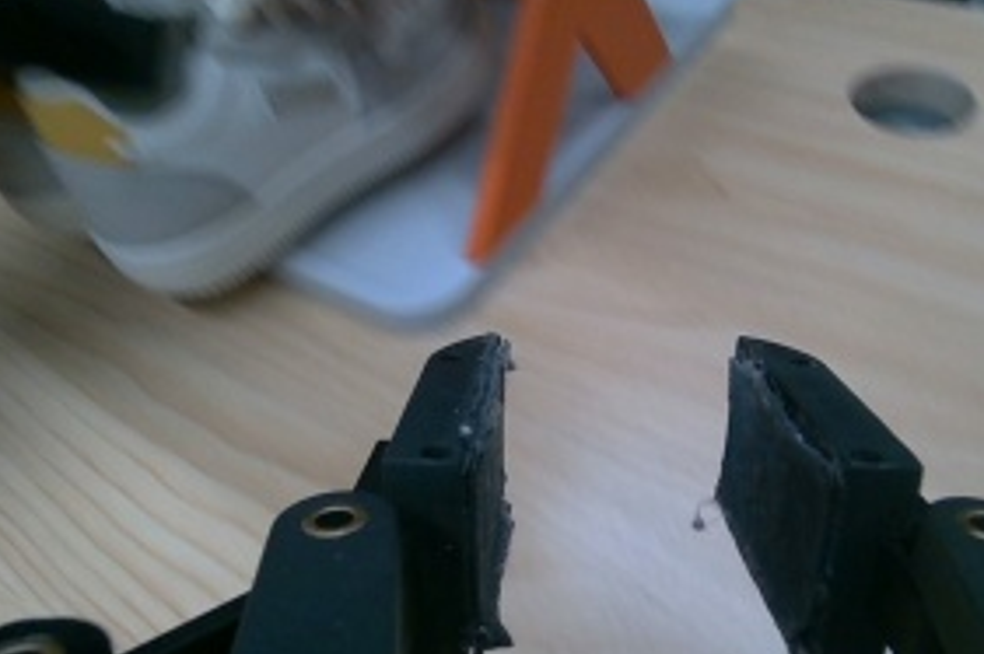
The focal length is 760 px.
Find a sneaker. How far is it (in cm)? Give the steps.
Location: (337, 61)
Edges: (33, 125), (460, 125)
Span in pixels = 460 - 33 = 427 px
Actual span ≈ 13.3 cm
Depth = focal length * actual span / span in pixels = 760 * 13.3 / 427 = 23.7 cm
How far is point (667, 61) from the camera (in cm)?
32.4
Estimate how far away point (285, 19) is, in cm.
23.6
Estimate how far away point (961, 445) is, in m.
0.213
